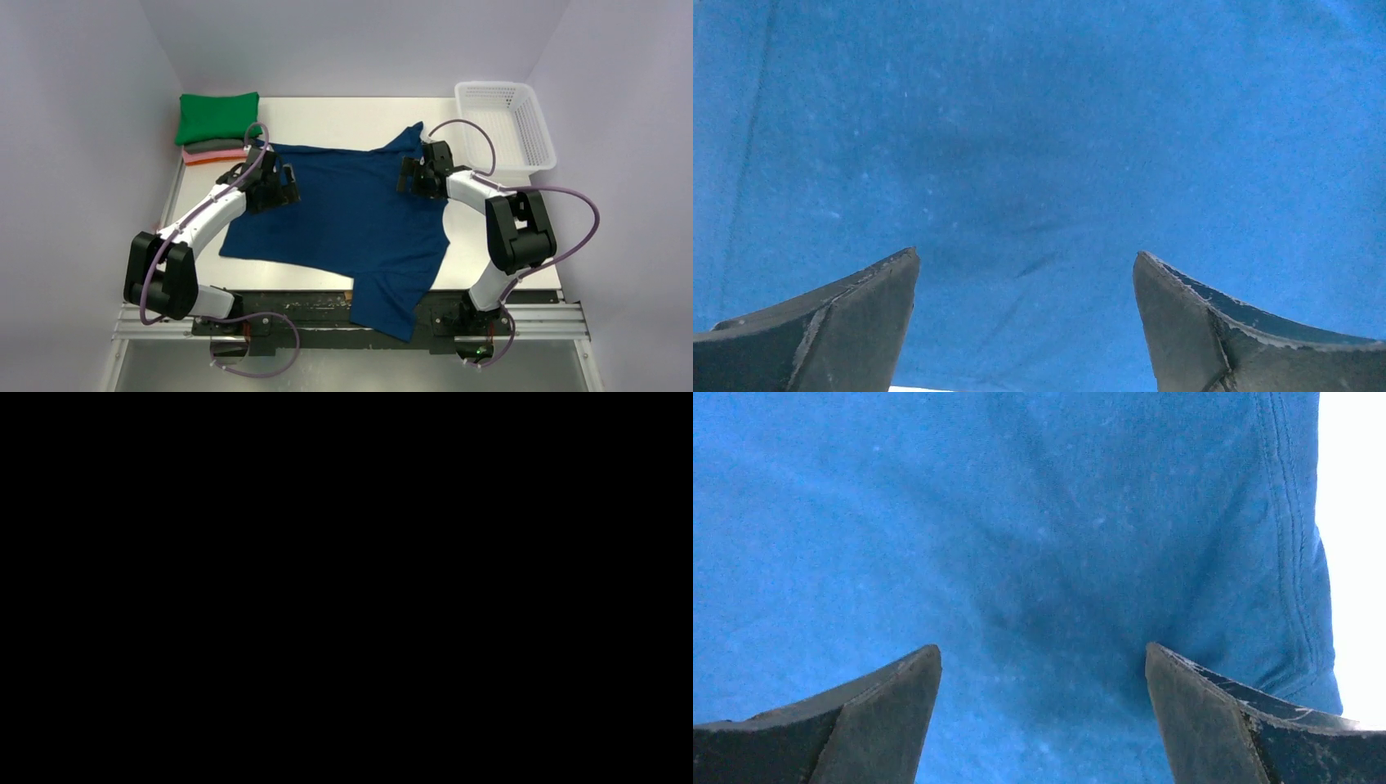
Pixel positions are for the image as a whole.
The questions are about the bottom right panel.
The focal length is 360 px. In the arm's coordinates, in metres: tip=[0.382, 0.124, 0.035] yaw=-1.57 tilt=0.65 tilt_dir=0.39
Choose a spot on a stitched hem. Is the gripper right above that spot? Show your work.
Stitched hem: at (1294, 555)
Spot straight below the gripper: (1052, 641)
Gap right in the picture ≈ 0.091 m
Gap up in the picture ≈ 0.044 m
Picture right, in the arm's axes = (cos(yaw), sin(yaw)) = (cos(-1.57), sin(-1.57)) = (0.001, -1.000)
Picture up, in the arm's axes = (-sin(yaw), cos(yaw)) = (1.000, 0.001)
Move = gap right × picture right + gap up × picture up = 0.091 × (0.001, -1.000) + 0.044 × (1.000, 0.001) = (0.044, -0.091) m
New position = tip + move = (0.382, 0.124) + (0.044, -0.091) = (0.426, 0.033) m
Length of the move = √(0.044² + (-0.091)²) = 0.101 m
Lined up (within 0.02 m)? 0.101 ≥ 0.02, so no
